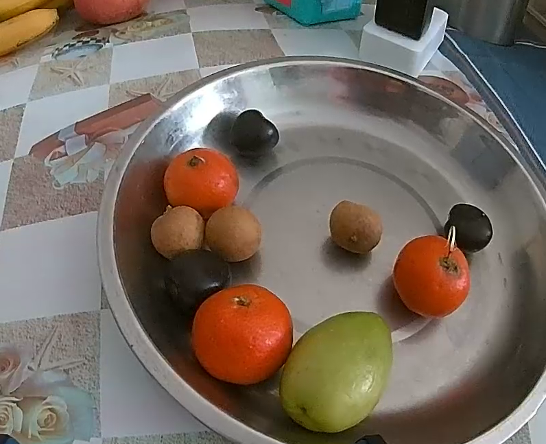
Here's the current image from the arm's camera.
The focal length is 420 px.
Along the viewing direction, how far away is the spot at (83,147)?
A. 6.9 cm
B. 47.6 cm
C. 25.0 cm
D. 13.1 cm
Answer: C
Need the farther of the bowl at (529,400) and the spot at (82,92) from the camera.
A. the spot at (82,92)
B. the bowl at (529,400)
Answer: A
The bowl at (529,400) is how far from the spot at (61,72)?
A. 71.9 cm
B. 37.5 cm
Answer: B
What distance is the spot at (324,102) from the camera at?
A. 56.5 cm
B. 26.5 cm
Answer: B
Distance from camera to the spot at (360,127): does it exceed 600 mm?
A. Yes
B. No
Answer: B
